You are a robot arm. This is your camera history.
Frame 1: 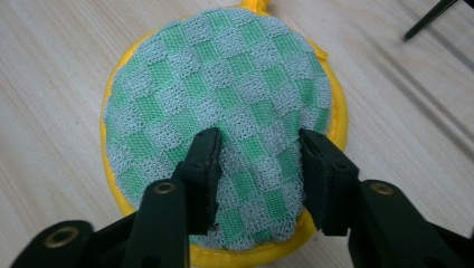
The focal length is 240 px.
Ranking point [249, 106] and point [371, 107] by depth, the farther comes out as point [371, 107].
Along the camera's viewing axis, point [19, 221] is 127 mm out.
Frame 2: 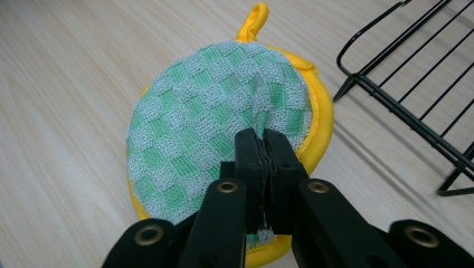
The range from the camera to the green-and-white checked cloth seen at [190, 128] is 125 mm.
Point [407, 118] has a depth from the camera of 163 mm.
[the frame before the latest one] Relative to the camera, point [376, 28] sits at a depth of 139 mm.
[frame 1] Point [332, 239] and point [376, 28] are 119 mm apart.
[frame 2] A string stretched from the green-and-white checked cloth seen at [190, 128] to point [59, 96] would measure 159 mm.
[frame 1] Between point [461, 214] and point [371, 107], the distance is 66 mm.
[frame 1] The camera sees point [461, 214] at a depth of 118 mm.
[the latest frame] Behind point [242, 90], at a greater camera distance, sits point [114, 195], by 54 mm.
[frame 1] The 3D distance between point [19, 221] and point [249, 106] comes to 135 mm.
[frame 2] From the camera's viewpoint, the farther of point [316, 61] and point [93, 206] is point [316, 61].
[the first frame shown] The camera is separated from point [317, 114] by 103 mm.
